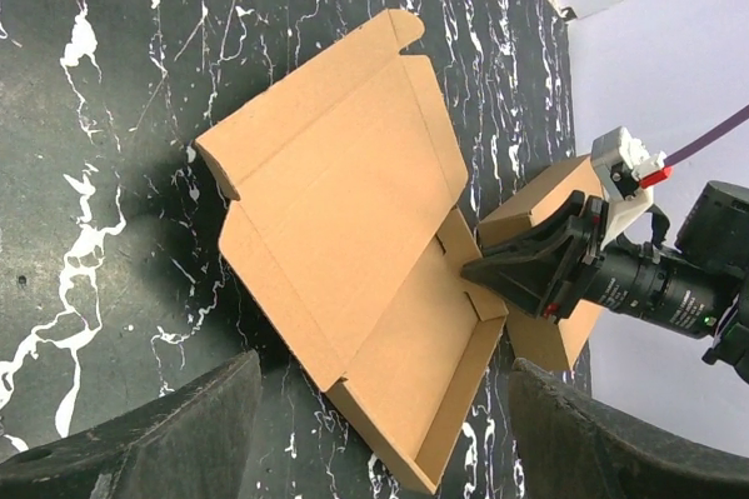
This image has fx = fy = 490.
How far do I shift left or right to line up with the box at x=339, y=168?
2.9 cm to the left
What's the along-axis gap between the gripper tips and the box at x=339, y=168?
About 17.7 cm
